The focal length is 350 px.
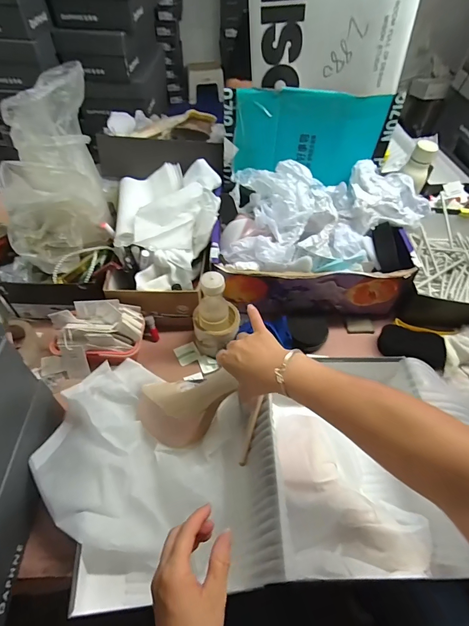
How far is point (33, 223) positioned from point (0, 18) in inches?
16.45

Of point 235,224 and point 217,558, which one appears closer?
point 217,558

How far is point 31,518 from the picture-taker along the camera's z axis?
1.674 ft

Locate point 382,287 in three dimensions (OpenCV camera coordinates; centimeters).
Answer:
(29.7, -5.1, 69.5)

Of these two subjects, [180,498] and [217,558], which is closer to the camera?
[217,558]

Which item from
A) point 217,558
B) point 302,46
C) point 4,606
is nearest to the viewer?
point 217,558

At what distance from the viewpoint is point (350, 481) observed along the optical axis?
0.542m

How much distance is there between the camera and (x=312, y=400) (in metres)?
0.373

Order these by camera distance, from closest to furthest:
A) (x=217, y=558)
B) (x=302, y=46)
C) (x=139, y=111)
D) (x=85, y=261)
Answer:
(x=217, y=558) < (x=302, y=46) < (x=85, y=261) < (x=139, y=111)

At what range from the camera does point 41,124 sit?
2.152 feet

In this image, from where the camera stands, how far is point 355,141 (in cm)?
74.1

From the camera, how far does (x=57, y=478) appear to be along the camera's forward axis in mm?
495

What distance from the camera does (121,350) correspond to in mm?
653

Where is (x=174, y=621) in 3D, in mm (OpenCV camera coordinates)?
(-53, 271, 304)

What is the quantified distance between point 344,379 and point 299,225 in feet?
1.346

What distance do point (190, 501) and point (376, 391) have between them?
29.1 cm

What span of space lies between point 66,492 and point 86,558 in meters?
0.089

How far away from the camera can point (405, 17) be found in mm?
579

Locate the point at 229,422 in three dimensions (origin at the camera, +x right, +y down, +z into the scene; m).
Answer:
(-0.009, 0.180, 0.570)

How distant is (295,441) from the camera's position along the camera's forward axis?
53.1 cm

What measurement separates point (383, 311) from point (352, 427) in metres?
0.491

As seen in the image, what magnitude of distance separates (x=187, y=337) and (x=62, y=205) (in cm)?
34.6

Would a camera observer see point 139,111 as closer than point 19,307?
No
